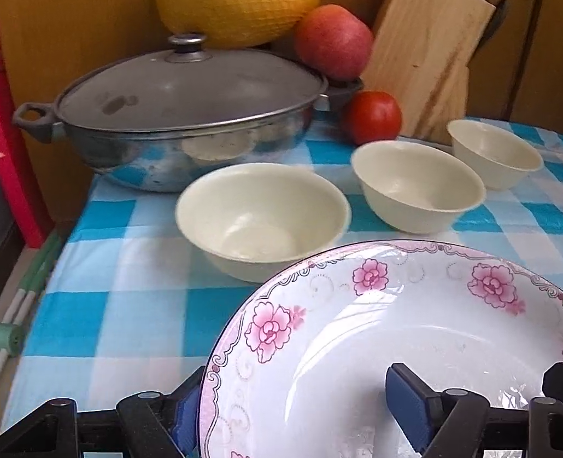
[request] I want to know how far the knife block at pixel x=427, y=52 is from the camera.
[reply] 423 mm
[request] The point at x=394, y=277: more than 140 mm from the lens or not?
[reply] yes
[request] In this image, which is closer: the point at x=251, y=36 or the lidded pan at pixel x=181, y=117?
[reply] the lidded pan at pixel x=181, y=117
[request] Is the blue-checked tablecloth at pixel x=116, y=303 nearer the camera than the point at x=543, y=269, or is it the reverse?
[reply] the blue-checked tablecloth at pixel x=116, y=303
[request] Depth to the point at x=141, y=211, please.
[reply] 345 mm
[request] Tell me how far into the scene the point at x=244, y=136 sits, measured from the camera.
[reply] 316 mm
